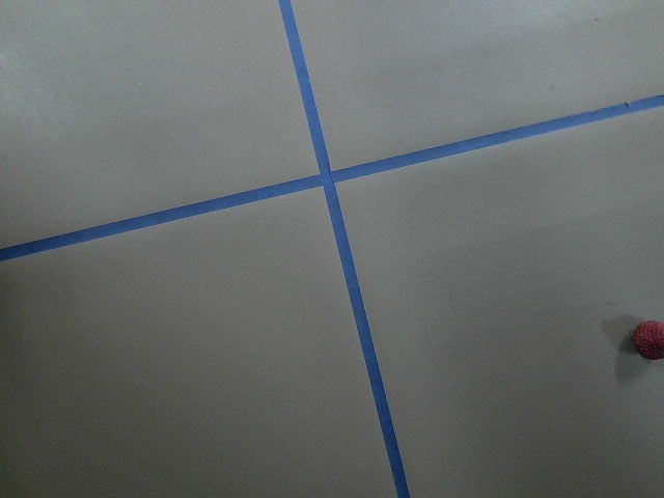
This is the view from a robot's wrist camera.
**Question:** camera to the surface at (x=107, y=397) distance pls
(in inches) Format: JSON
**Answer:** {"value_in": 15.4}

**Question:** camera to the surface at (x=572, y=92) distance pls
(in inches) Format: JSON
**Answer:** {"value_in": 16.2}

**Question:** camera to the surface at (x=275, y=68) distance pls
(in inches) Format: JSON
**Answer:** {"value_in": 16.0}

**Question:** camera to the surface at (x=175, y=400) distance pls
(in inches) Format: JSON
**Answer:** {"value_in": 15.5}

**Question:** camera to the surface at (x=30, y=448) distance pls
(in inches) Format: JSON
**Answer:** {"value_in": 15.3}

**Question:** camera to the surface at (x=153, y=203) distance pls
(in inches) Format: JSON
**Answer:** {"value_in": 15.7}

